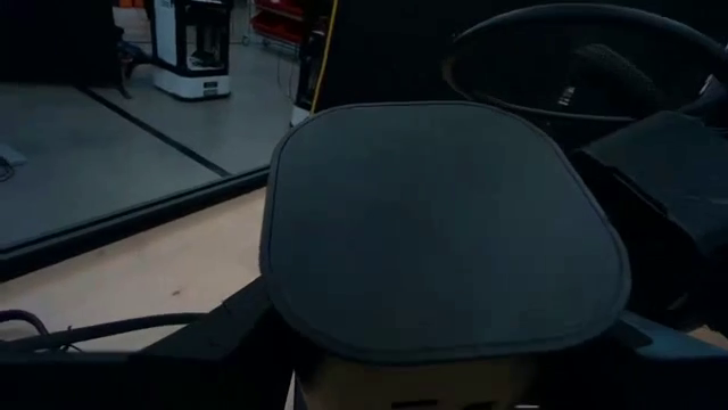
The spot at [697, 181] has a depth from the camera of 4.1 in.
The spot at [403, 80] lies at roughly 48.2 in from the camera.
The spot at [303, 51] lies at roughly 107.1 in from the camera.
